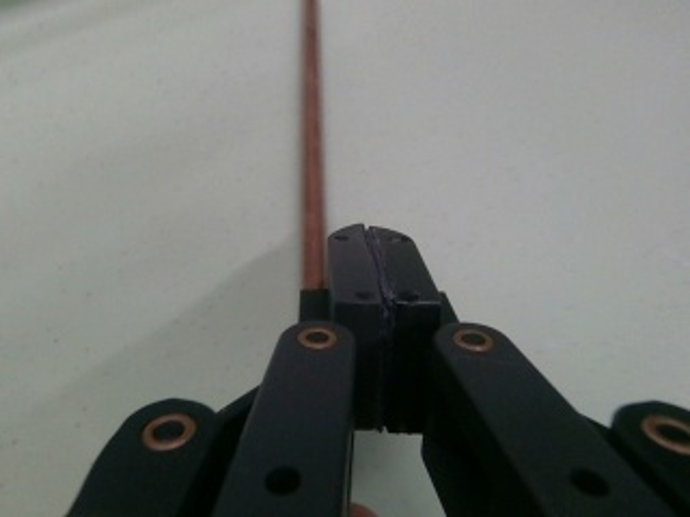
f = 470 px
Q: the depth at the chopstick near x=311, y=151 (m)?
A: 0.14 metres.
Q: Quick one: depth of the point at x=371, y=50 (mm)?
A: 159 millimetres.
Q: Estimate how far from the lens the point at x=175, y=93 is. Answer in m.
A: 0.13 metres.
